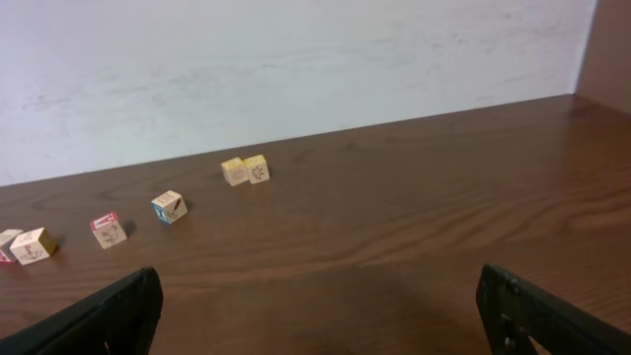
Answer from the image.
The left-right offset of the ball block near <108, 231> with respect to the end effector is 0.255 m to the left.
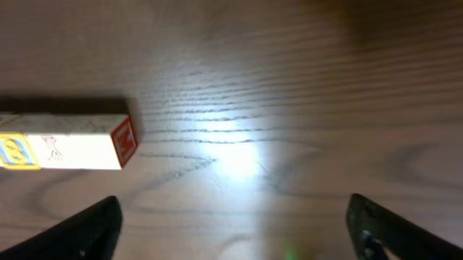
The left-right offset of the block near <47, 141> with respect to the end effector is 0.125 m to the left.
